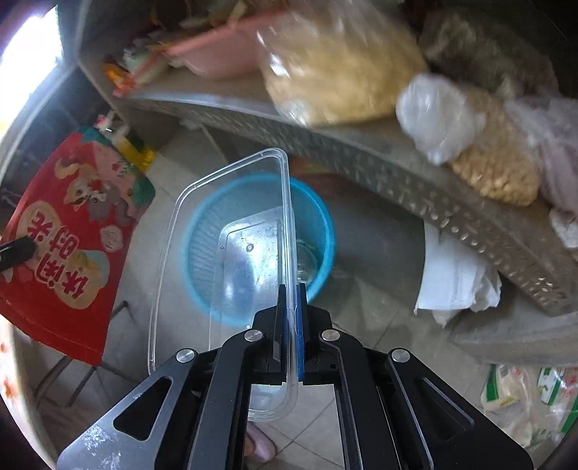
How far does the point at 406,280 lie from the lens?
0.462 metres

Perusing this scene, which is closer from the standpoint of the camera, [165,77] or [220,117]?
[220,117]

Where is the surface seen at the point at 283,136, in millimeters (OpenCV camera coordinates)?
(-15, -121, 247)

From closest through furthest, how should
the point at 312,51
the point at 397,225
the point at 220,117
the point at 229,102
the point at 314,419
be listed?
1. the point at 312,51
2. the point at 229,102
3. the point at 220,117
4. the point at 314,419
5. the point at 397,225

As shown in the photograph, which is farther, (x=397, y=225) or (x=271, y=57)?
(x=397, y=225)

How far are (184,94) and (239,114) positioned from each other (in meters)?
0.178

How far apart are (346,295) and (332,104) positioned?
0.395 m

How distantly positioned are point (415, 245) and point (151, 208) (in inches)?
34.60

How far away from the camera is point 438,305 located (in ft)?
0.961

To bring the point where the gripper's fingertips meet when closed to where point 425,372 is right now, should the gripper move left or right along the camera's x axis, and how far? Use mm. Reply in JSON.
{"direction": "right", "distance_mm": 39}

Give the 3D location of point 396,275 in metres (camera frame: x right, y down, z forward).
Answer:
(0.233, 0.087, 0.471)

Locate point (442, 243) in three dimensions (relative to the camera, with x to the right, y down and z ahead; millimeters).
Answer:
(245, 11, 314)

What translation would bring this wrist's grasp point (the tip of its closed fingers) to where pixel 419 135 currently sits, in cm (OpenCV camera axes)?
(9.6, -11.6, 1.2)

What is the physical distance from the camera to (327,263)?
30.8cm

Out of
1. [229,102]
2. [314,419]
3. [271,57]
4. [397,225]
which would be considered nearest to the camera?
[271,57]

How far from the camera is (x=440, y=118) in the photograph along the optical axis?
4.83 inches

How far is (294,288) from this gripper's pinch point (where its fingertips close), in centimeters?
2.6

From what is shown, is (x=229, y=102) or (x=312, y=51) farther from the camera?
(x=229, y=102)

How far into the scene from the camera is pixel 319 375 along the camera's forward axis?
64mm

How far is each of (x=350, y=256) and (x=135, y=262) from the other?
2.313 feet

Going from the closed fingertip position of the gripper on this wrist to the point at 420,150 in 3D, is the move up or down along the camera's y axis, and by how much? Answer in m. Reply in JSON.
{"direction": "up", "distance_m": 0.111}

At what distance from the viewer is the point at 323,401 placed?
38.9 cm

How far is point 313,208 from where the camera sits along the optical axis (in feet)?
1.146

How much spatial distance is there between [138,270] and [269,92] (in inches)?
27.33

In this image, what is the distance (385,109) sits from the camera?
0.611ft

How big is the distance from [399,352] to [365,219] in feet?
1.642

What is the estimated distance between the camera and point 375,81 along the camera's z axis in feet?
0.557
